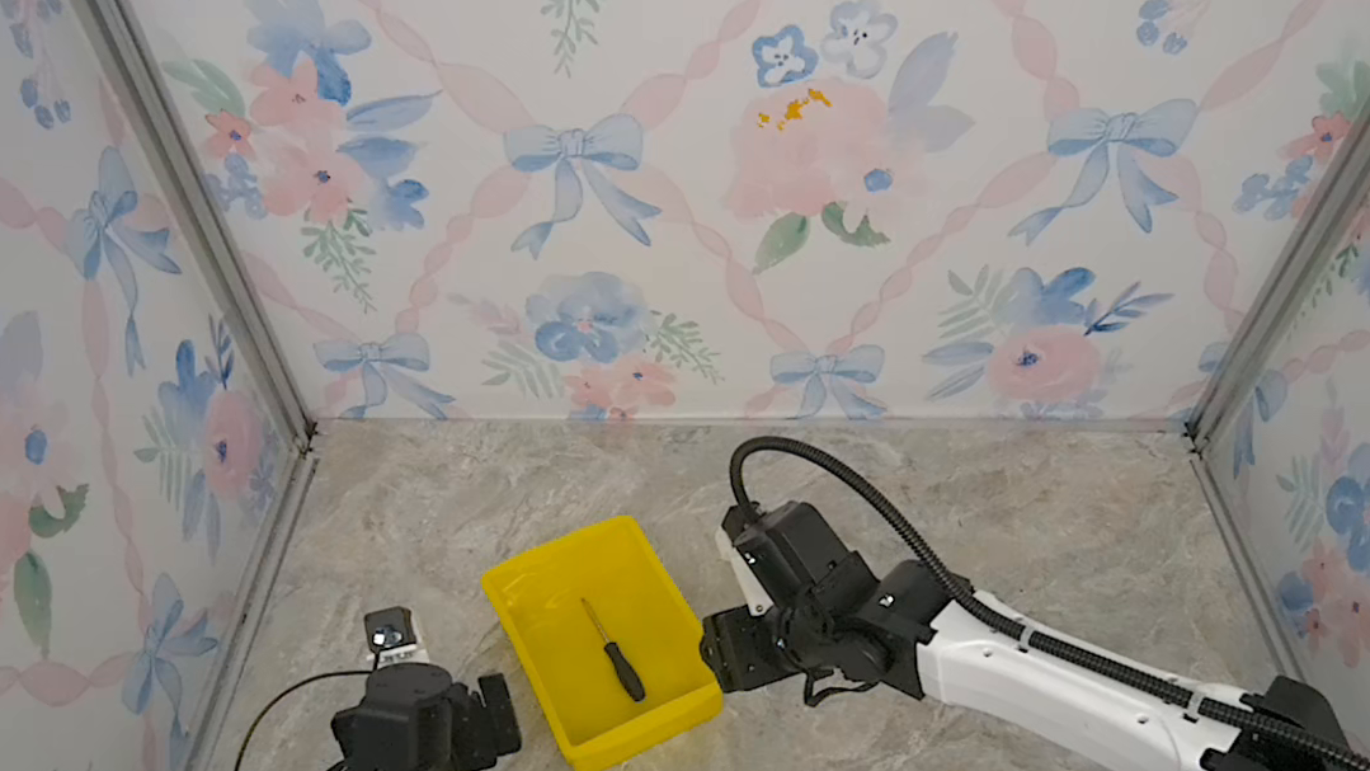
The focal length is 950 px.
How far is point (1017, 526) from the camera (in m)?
1.13
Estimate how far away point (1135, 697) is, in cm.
51.2
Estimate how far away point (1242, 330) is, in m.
1.13
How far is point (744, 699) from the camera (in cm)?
98.4
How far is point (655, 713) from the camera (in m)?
0.91
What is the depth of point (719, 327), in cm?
115.0
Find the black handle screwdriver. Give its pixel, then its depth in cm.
(630, 678), 97.7 cm
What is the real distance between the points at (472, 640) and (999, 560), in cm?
60.4
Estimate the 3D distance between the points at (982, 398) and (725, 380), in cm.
33.5
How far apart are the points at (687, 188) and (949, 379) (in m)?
0.42
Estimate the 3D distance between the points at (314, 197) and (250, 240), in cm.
9.8
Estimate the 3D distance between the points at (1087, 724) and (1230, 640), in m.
0.62
